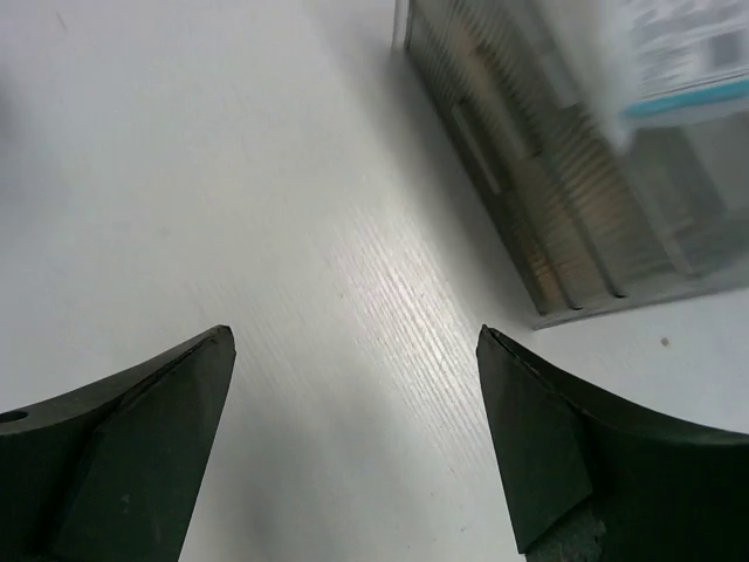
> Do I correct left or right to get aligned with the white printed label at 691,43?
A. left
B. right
B
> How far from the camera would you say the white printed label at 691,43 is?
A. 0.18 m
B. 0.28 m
A
